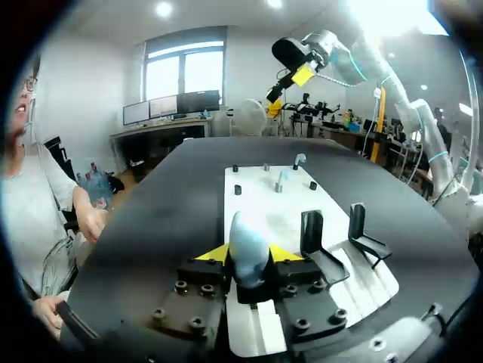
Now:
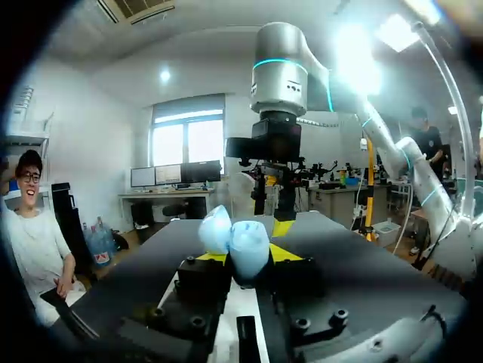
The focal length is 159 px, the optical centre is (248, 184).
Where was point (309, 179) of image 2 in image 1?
[312, 115]
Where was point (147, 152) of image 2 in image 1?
[140, 87]
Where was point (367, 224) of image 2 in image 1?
hidden
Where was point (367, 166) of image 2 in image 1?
[368, 118]
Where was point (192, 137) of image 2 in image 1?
[189, 68]
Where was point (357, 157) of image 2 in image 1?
[358, 107]
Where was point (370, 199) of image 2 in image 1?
[376, 146]
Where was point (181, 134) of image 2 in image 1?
[177, 66]
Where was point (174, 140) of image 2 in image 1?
[169, 72]
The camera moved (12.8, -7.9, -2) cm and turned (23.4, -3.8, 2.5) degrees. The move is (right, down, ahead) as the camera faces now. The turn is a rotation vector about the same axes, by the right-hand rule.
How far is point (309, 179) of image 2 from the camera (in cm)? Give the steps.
Match in image 1: (312, 115)
Lens distortion: too large to triangulate
Depth by eye ≈ 178.7 cm
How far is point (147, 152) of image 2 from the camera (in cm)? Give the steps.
Match in image 1: (140, 87)
Lens distortion: too large to triangulate
Depth by eye ≈ 264.9 cm
